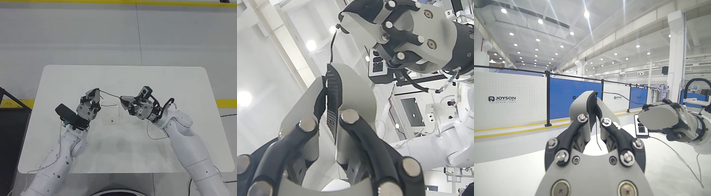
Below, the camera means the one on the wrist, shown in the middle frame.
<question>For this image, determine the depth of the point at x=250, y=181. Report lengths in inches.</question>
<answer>Estimated at 2.6 in.</answer>
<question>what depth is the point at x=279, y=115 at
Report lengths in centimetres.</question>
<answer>310.1 cm from the camera.</answer>
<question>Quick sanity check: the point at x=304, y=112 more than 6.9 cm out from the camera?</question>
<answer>yes</answer>
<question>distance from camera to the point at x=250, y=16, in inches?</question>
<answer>That's 105.3 in.</answer>
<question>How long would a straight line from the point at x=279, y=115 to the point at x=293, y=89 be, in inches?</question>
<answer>Straight line: 21.2 in.</answer>
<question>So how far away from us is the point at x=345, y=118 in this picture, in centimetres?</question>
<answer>The point at x=345, y=118 sits about 8.7 cm away.</answer>
